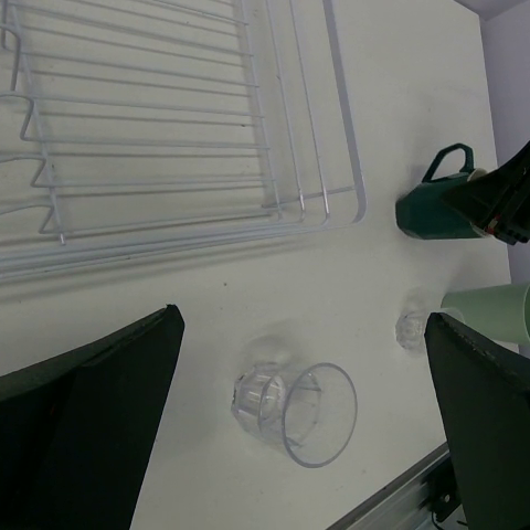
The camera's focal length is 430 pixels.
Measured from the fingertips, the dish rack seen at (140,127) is 28 cm away.
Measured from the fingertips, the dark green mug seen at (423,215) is 43 cm away.
